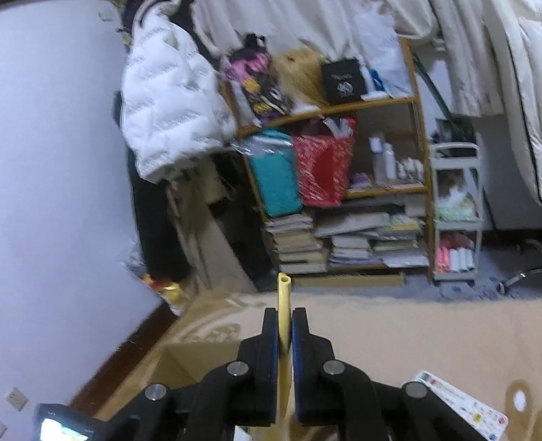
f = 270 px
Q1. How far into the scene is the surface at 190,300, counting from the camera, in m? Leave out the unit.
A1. 1.141

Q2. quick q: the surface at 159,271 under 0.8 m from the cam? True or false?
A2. False

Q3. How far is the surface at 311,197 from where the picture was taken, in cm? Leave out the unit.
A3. 94.8

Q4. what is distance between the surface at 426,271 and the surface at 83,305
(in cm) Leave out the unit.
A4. 148.8

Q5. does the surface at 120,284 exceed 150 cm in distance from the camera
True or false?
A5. False

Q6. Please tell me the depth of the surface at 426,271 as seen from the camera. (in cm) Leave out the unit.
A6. 97.7

